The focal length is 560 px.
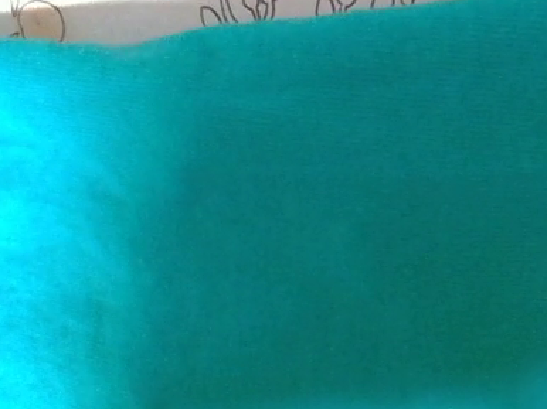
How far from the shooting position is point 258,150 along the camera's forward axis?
8.6 centimetres

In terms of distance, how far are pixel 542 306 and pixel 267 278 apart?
4.2 centimetres

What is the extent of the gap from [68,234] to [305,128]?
47mm

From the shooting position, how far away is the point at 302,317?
8.7 centimetres

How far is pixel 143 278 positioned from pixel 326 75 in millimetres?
46

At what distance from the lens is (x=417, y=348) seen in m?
0.081

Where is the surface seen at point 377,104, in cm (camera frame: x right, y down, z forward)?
(1.5, -1.4, 7.9)

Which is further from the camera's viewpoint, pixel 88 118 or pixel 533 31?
pixel 88 118

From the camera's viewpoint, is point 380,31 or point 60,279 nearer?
point 380,31

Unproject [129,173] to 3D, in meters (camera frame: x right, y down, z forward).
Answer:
(-0.023, -0.005, 0.094)

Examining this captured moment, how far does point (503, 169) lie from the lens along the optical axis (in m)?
0.076

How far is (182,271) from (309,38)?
0.042 meters

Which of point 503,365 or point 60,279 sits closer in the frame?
point 503,365

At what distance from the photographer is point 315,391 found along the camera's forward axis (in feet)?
0.284

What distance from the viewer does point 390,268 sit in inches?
3.24

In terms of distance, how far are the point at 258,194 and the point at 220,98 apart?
1.6 centimetres

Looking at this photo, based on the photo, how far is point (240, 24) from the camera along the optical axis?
0.087 metres

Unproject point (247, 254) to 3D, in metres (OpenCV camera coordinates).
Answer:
(-0.004, 0.008, 0.090)

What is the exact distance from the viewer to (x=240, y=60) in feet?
0.281

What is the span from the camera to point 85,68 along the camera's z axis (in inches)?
3.71
